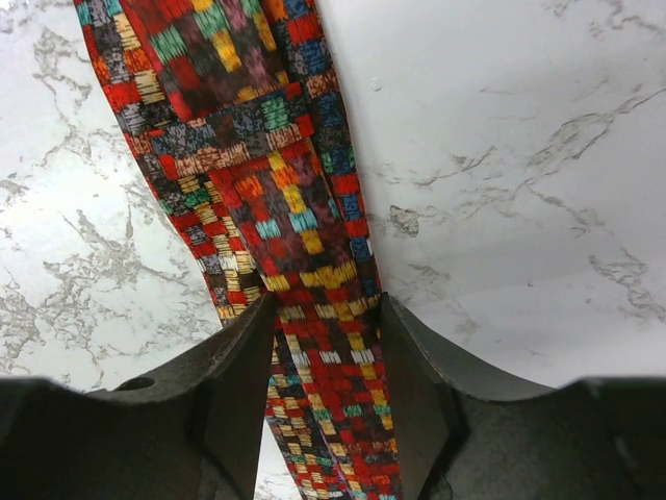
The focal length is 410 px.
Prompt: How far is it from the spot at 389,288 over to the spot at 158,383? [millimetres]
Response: Estimated: 91mm.

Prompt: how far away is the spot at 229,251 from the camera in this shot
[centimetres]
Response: 14.3cm.

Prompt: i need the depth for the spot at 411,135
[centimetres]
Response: 12.0cm.

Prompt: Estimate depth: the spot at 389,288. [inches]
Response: Looks like 5.8in.

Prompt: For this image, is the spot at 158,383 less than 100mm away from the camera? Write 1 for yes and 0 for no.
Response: 1

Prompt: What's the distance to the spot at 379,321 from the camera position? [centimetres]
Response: About 14.7cm from the camera.

